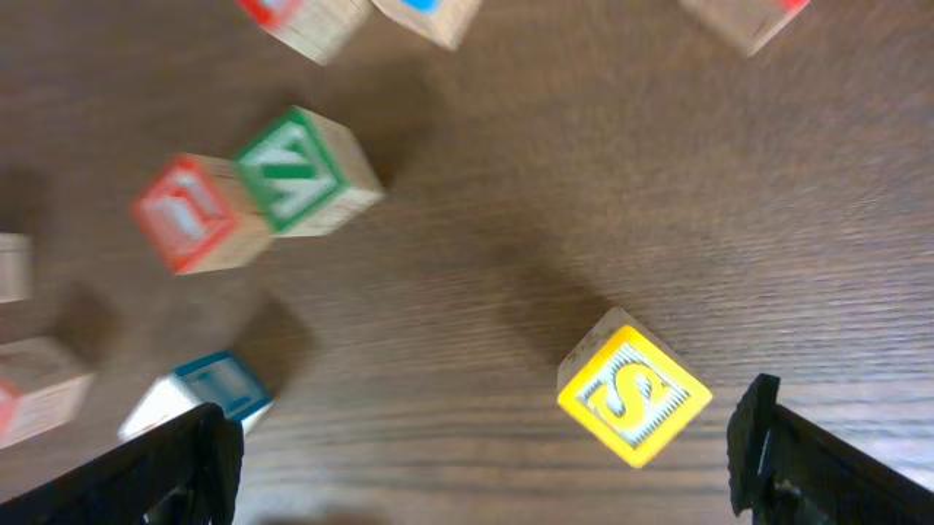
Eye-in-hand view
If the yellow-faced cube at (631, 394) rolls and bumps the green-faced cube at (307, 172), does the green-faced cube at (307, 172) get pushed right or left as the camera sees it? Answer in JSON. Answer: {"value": "left"}
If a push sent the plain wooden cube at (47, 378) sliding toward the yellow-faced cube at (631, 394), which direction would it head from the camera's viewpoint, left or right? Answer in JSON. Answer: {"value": "right"}
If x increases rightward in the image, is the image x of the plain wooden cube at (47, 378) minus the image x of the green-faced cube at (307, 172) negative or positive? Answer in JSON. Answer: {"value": "negative"}
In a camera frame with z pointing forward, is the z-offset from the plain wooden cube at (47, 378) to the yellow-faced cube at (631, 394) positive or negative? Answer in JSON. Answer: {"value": "negative"}
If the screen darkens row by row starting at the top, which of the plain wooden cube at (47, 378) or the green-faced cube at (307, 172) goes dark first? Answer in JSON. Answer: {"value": "the green-faced cube"}
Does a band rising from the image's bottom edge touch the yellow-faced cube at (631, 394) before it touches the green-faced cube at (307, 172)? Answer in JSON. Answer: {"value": "yes"}
